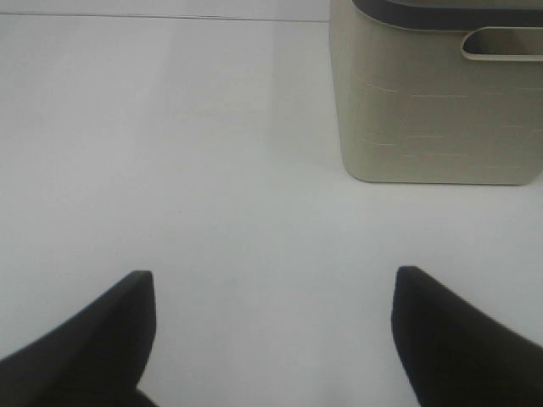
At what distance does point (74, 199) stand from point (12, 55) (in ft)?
1.037

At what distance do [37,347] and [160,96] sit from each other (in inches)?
20.51

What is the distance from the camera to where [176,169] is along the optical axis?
48.0 cm

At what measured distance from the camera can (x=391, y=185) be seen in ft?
1.505

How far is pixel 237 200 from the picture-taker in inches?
17.72

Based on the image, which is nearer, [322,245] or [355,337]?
[355,337]

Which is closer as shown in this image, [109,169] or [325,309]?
[325,309]

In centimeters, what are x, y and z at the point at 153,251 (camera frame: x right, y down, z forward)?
(-11.3, 6.0, 41.0)

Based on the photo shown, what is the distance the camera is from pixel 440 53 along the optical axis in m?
0.309

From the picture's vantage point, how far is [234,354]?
346 millimetres

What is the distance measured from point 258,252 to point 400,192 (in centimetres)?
16.7

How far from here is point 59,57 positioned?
621 mm

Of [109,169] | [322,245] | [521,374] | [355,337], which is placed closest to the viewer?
[521,374]

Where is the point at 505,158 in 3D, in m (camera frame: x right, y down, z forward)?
(0.219, -0.028, 0.402)

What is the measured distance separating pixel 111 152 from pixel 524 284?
44.7 cm

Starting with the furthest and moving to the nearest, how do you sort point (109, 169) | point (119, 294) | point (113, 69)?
point (113, 69) > point (109, 169) > point (119, 294)

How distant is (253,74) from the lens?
0.597 meters

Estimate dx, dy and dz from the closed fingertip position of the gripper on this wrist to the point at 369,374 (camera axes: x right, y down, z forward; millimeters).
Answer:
(76, 114, 215)

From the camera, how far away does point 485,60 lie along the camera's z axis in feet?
1.013

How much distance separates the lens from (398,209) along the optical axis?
1.443ft

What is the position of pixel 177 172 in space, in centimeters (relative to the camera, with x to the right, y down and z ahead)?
(-10.6, -1.8, 47.8)

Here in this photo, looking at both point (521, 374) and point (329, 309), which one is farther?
point (329, 309)

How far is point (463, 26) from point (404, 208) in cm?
20.3

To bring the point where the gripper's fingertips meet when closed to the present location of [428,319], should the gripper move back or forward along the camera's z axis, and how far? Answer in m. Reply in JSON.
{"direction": "back", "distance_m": 0.022}

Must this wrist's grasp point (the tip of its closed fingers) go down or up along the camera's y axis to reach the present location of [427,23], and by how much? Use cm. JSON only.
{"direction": "up", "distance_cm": 14.2}

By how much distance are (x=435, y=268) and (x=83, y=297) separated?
12.57 inches

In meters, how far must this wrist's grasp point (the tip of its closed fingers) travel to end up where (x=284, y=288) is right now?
0.269
